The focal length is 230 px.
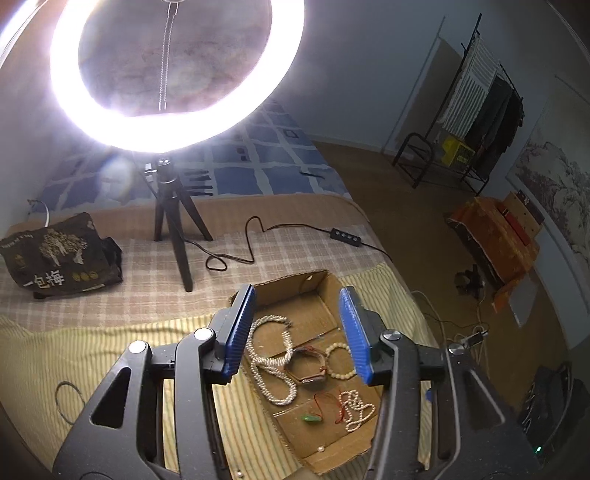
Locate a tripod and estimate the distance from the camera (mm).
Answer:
(177, 229), 283 mm

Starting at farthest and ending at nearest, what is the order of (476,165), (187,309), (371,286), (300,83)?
1. (476,165)
2. (300,83)
3. (371,286)
4. (187,309)

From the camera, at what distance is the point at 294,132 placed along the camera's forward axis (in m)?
0.914

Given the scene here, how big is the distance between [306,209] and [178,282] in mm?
329

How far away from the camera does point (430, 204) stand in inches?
60.58

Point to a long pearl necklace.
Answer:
(262,361)

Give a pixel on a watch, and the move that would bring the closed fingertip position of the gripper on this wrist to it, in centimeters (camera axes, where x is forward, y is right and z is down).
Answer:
(307, 372), offset (14.9, 1.8, 16.3)

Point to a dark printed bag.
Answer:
(55,254)

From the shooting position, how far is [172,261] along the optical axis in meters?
0.349

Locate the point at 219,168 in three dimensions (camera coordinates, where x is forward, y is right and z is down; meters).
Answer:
(0.593, -0.210, -0.180)

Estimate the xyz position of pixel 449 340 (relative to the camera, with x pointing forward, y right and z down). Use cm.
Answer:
(73.6, 66.7, 46.7)

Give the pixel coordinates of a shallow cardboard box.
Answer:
(328, 461)

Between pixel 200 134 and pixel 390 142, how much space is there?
82.96 inches

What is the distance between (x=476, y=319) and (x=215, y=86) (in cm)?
136.4

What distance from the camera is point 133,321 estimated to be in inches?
10.10

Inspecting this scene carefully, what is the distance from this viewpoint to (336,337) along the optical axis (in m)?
0.329

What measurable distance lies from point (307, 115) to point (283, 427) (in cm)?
171.8

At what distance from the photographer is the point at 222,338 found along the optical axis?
0.072 metres

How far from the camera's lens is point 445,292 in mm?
936

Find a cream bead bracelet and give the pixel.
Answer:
(341, 359)

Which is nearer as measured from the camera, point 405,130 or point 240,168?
point 240,168

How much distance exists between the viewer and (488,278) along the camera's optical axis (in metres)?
1.116

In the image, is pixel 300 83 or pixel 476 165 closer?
pixel 300 83
